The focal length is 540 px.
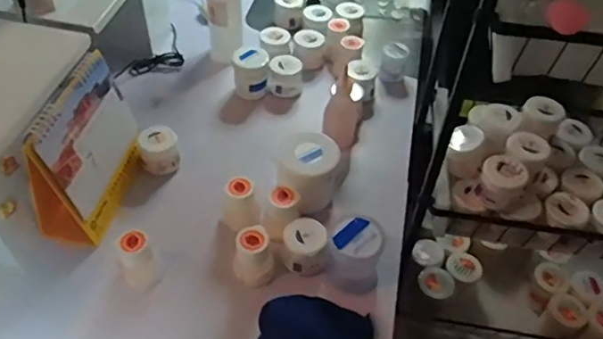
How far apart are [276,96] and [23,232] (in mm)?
411

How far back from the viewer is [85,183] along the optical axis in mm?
630

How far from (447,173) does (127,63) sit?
0.52 metres

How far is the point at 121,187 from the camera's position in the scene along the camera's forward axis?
0.71 m

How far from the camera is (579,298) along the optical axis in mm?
844

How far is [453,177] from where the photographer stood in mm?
695

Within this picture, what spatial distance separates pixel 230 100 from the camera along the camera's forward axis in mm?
845

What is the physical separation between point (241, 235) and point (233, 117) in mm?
282

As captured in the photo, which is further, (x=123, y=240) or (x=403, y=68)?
(x=403, y=68)

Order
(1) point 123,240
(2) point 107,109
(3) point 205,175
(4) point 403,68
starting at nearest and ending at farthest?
(1) point 123,240
(2) point 107,109
(3) point 205,175
(4) point 403,68

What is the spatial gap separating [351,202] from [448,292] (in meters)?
0.22

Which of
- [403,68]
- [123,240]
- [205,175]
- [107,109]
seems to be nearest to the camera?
[123,240]

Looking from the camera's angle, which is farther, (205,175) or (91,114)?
(205,175)

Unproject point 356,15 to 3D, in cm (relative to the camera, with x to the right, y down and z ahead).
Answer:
(9.5, -26.6, 94.0)

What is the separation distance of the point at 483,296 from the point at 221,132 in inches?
19.73

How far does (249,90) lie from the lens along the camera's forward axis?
0.84m

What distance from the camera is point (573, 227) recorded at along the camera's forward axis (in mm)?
643

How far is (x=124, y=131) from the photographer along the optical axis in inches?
27.26

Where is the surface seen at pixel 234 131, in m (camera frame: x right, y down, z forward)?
(-0.104, -0.059, 0.841)

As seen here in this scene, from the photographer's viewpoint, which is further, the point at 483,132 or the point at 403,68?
the point at 403,68

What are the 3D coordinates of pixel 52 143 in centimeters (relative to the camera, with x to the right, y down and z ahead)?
(-26.5, -2.8, 57.6)

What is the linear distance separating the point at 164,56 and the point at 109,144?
28.4 centimetres

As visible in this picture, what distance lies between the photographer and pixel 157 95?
2.816ft
